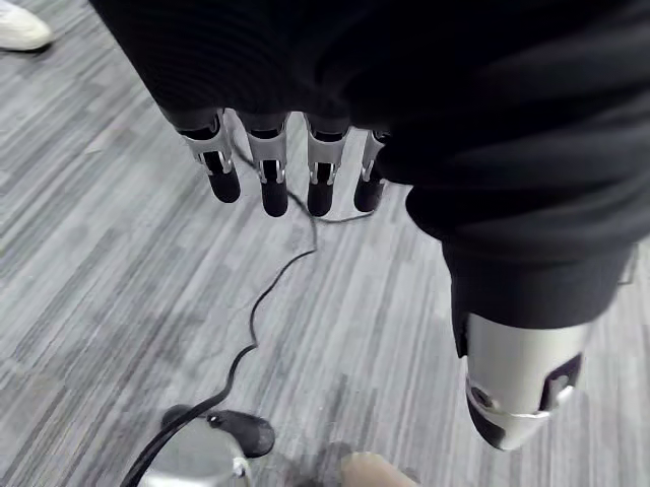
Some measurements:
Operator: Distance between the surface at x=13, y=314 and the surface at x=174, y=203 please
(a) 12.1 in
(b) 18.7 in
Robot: a
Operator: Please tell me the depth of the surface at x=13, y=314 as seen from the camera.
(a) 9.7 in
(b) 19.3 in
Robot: b
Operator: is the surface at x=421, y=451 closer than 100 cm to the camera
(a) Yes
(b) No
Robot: a
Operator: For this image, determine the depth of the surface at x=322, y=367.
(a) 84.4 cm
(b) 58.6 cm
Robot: b
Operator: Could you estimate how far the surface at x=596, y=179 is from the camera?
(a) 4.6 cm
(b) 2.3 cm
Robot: a
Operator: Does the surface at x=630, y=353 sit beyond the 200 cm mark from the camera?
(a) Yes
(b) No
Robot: b
